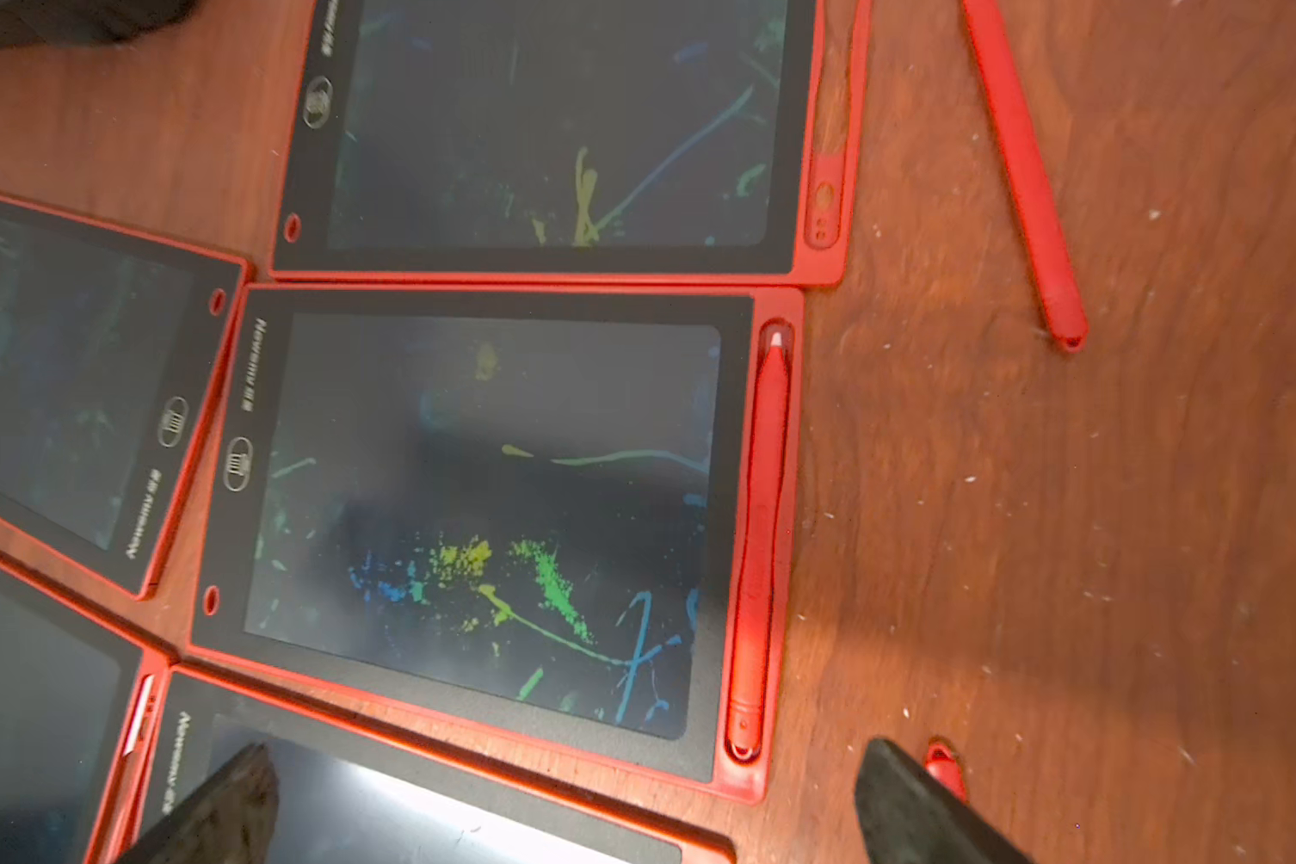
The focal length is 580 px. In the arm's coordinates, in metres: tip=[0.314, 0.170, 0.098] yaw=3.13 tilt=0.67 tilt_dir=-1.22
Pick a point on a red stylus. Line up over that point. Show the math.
Red stylus: at (756, 591)
Going straight down, the gripper lands at: (653, 674)
Error right in the image: about 0.031 m
Error up in the image: about 0.024 m
Image right, in the arm's axes = (cos(yaw), sin(yaw)) = (cos(3.13), sin(3.13)) = (-1.000, 0.012)
Image up, in the arm's axes = (-sin(yaw), cos(yaw)) = (-0.012, -1.000)
Move = error right * image right + error up * image up = 0.031 * (-1.000, 0.012) + 0.024 * (-0.012, -1.000) = (-0.031, -0.024) m
New position = tip + move = (0.314, 0.170) + (-0.031, -0.024) = (0.283, 0.146) m
Distance to move = sqrt((-0.031)^2 + (-0.024)^2) = 0.039 m
Lined up before moving (within 0.02 m)? 0.039 >= 0.02, so no
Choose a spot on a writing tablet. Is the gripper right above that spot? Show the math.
Writing tablet: at (73, 330)
Going straight down, the gripper lands at: (653, 674)
Error right in the image: about -0.268 m
Error up in the image: about 0.126 m
Image right, in the arm's axes = (cos(yaw), sin(yaw)) = (cos(3.13), sin(3.13)) = (-1.000, 0.012)
Image up, in the arm's axes = (-sin(yaw), cos(yaw)) = (-0.012, -1.000)
Move = error right * image right + error up * image up = -0.268 * (-1.000, 0.012) + 0.126 * (-0.012, -1.000) = (0.266, -0.129) m
New position = tip + move = (0.314, 0.170) + (0.266, -0.129) = (0.580, 0.041) m
Distance to move = sqrt(0.266^2 + (-0.129)^2) = 0.296 m
Lined up (within 0.02 m)? 0.296 >= 0.02, so no
